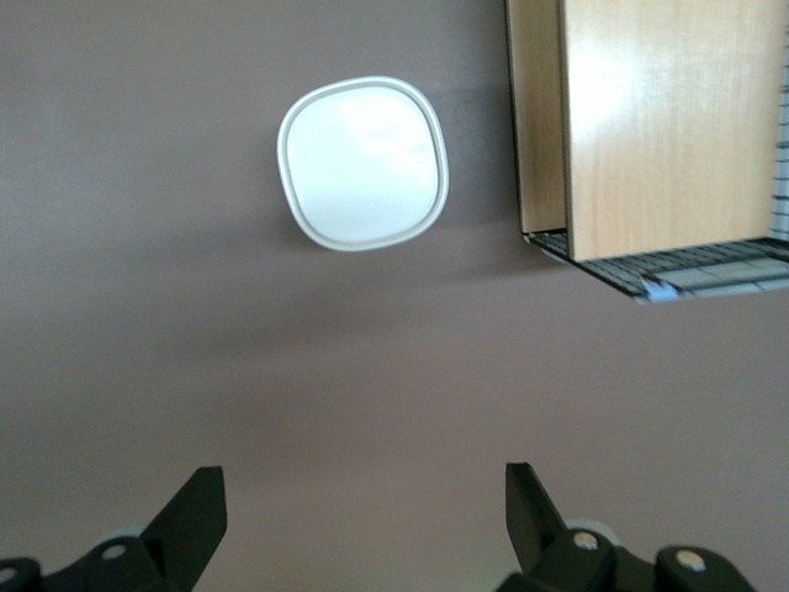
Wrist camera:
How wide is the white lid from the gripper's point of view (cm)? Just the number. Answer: 13.0
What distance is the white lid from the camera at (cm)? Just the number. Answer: 37.1
